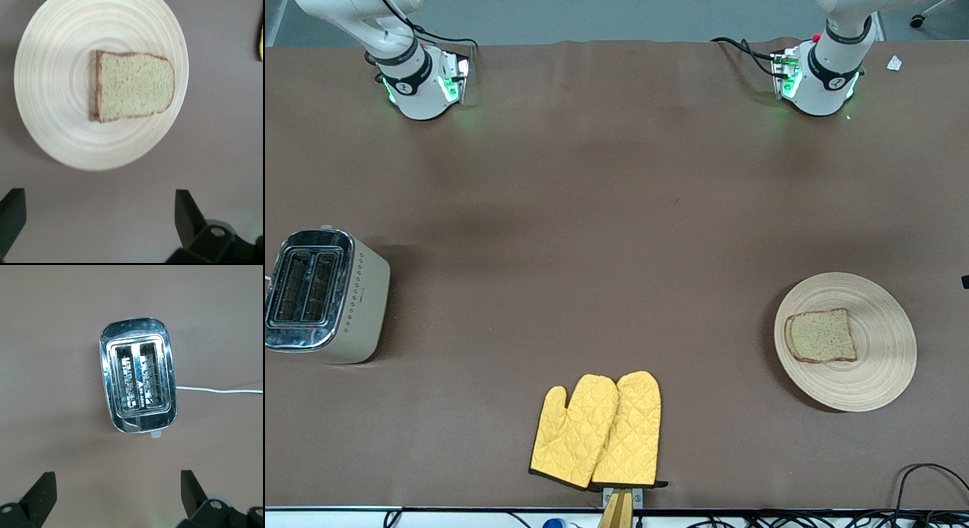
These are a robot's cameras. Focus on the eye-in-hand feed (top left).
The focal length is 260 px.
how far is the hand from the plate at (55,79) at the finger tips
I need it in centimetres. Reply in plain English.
Measured at the fingertips, my distance to the plate at (55,79) is 25.9 cm.
